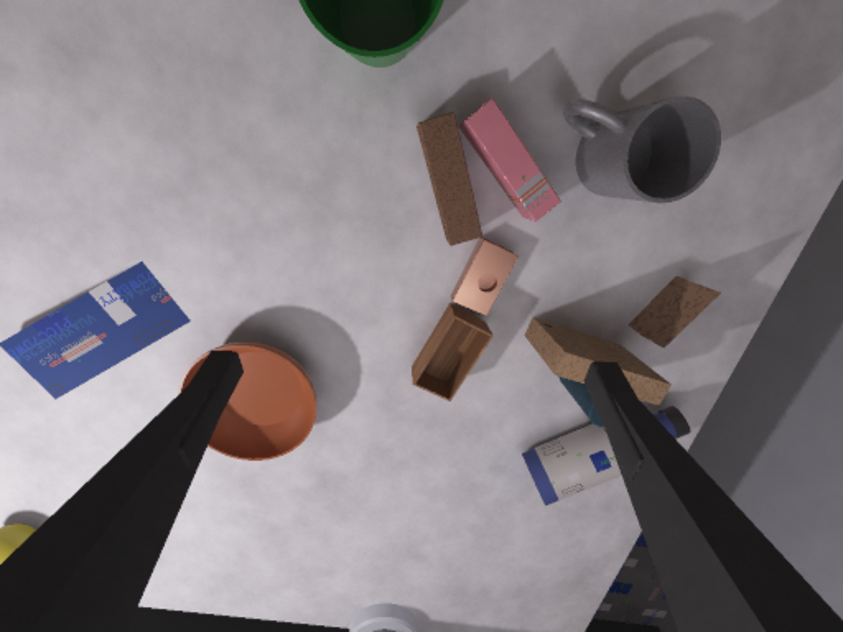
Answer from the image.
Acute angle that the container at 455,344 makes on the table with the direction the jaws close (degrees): 63
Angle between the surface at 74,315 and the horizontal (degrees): 8
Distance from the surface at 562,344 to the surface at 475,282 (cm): 9
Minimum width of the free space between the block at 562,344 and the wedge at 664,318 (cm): 2
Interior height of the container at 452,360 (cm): 3
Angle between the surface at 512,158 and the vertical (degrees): 90
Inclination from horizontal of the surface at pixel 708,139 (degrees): 88
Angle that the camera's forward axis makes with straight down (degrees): 20
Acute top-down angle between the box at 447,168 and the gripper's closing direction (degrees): 72
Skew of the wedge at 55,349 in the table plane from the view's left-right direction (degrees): 28
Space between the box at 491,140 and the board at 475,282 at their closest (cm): 3
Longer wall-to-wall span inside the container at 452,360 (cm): 7
